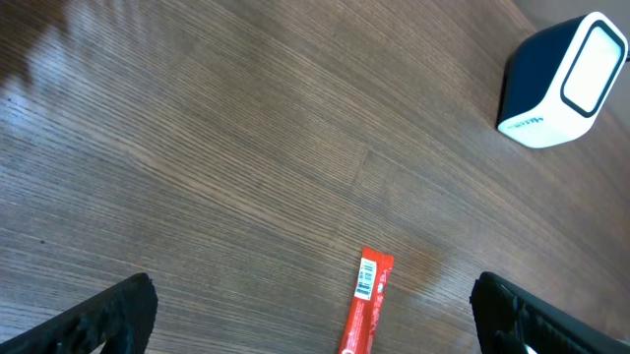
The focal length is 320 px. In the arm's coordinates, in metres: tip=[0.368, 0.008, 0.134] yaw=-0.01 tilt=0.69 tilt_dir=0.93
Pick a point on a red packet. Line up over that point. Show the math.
Red packet: pixel (377, 262)
Where the gripper would land: (222, 240)
Gap right in the picture: about 0.134 m
Gap up in the picture: about -0.025 m
Picture right, in the arm's axes = (cos(yaw), sin(yaw)) = (cos(-0.01), sin(-0.01)) = (1.000, -0.010)
Picture up, in the arm's axes = (-sin(yaw), cos(yaw)) = (0.010, 1.000)
Move = gap right * picture right + gap up * picture up = 0.134 * (1.000, -0.010) + (-0.025) * (0.010, 1.000) = (0.134, -0.026) m
Target = tip + move = (0.368, 0.008) + (0.134, -0.026) = (0.502, -0.018) m
Length of the move = sqrt(0.134^2 + (-0.026)^2) = 0.136 m
Lined up before the move (within 0.02 m)? 0.136 >= 0.02, so no
